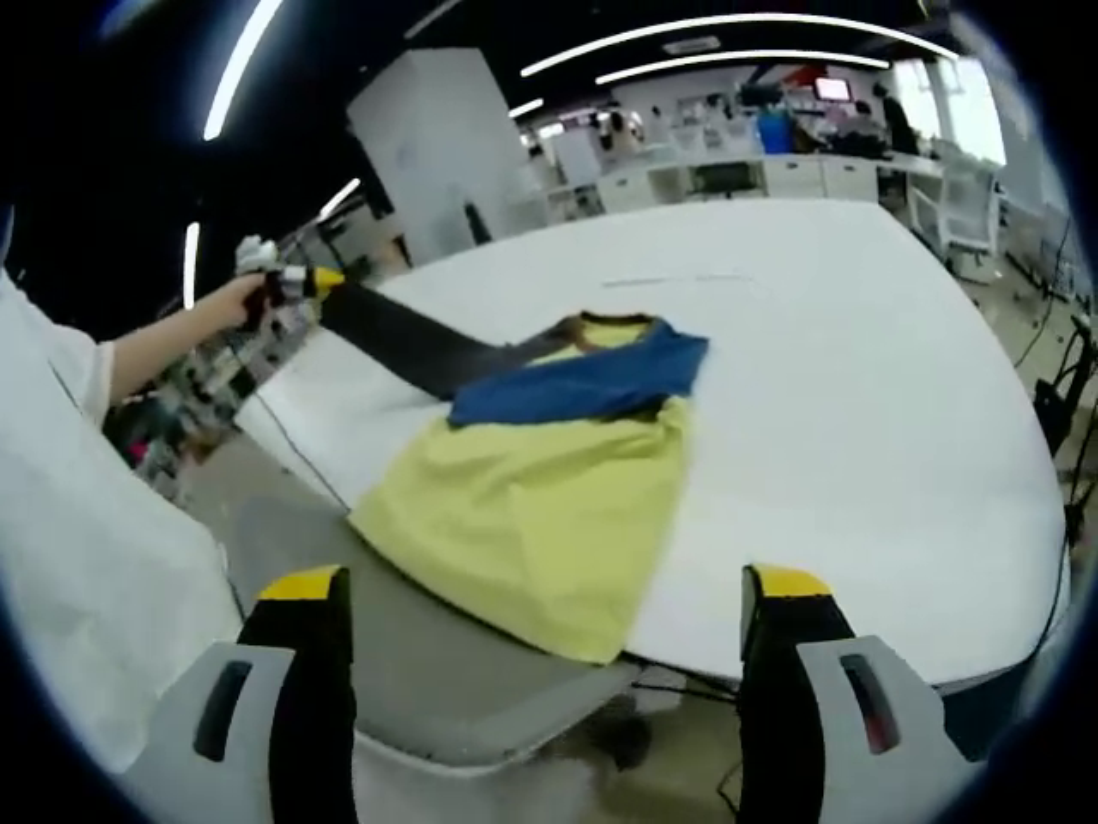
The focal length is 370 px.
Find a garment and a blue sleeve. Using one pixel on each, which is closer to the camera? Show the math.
Garment: at (536, 522), depth ~ 31.9 cm
Blue sleeve: at (611, 381), depth ~ 42.1 cm
Comparison: 31.9 < 42.1
Closer to the camera: garment
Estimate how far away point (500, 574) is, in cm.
29.0
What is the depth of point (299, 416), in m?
0.821
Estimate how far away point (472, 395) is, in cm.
50.2
